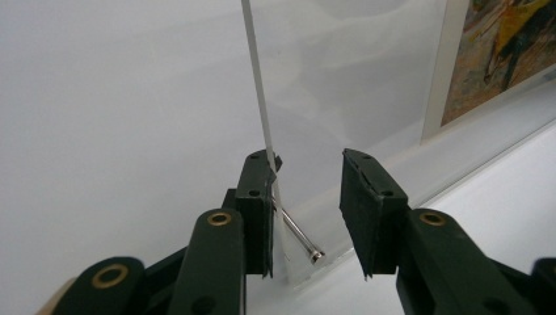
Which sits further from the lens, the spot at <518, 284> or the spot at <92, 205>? the spot at <92, 205>
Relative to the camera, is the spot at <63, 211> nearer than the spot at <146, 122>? yes
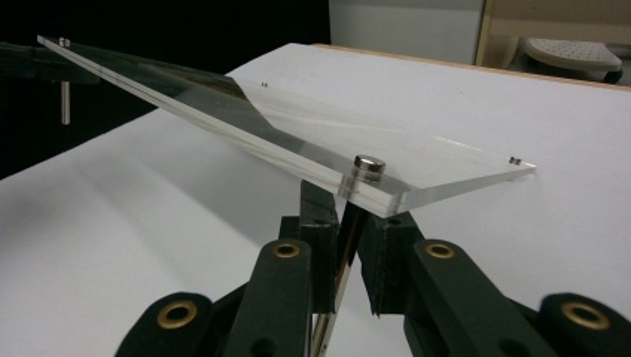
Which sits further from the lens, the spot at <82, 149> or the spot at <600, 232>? the spot at <82, 149>
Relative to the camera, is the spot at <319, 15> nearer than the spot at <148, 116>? no
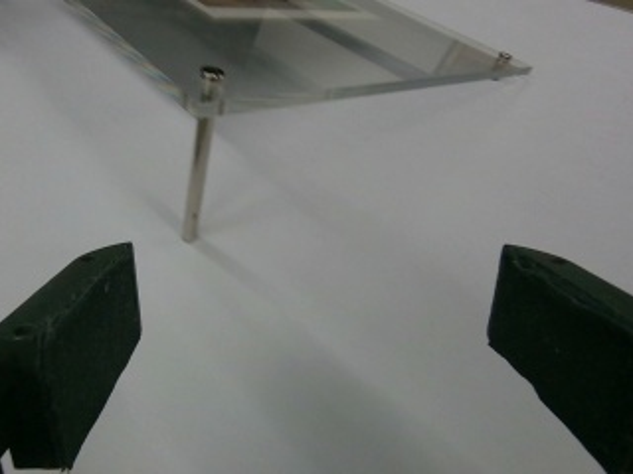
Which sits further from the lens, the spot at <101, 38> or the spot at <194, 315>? the spot at <101, 38>
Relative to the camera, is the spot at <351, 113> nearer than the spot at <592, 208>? no
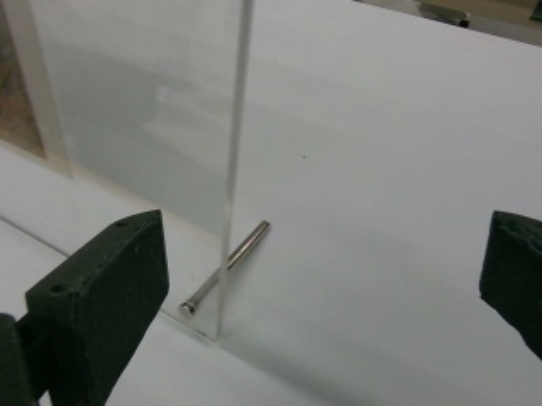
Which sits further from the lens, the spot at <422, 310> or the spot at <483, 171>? the spot at <483, 171>
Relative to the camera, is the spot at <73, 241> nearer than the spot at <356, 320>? no
